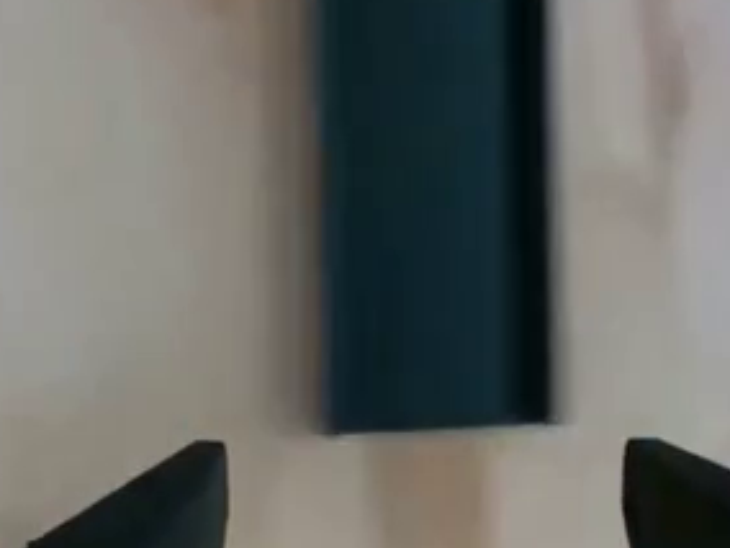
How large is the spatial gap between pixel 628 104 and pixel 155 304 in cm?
10.6

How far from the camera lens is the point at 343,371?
6.44 inches

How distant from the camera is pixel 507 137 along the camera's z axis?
0.173 m

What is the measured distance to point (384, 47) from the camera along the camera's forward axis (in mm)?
170

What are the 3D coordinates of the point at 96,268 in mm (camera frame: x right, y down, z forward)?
(-50, -1, 157)

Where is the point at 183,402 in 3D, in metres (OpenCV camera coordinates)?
(-0.034, 0.025, 0.158)

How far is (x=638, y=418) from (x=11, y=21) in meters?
0.145

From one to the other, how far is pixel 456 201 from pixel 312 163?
0.097 feet

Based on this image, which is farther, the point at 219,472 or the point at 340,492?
the point at 340,492

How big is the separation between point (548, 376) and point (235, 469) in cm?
6.6

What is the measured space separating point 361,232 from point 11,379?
0.232 feet

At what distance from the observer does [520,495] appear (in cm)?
16.9

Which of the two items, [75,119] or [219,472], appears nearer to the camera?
[219,472]

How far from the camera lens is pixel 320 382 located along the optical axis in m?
0.163

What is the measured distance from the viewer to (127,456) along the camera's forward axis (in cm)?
15.6

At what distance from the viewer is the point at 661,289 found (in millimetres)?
178

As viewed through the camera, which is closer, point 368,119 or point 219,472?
point 219,472

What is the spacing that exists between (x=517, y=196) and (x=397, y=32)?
4.1 cm

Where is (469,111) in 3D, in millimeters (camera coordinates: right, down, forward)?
(21, -32, 171)

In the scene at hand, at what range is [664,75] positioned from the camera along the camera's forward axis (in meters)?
0.181

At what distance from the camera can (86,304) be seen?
0.157 metres
